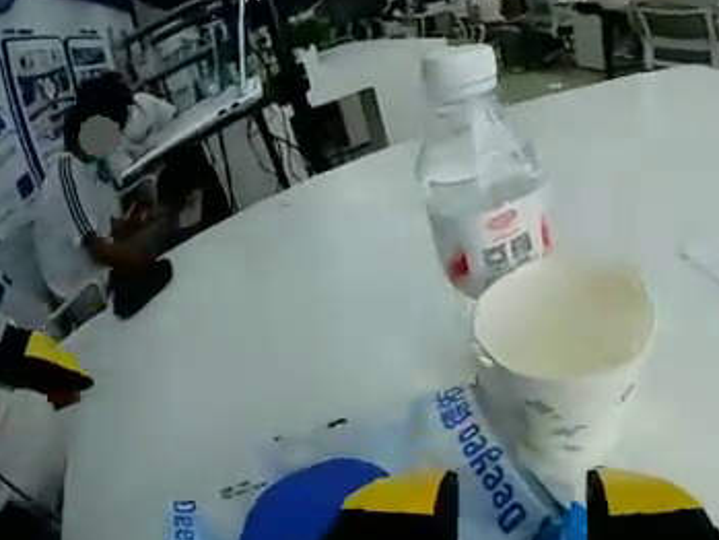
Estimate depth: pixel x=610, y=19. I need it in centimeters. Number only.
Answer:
259.7
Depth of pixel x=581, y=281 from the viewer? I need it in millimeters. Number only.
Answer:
168
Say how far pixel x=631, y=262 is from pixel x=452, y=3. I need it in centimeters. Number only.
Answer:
563.4
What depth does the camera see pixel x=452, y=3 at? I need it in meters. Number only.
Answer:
4.723
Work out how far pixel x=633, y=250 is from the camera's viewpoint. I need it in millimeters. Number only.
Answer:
284
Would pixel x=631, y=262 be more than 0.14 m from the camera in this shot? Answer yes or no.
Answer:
Yes.
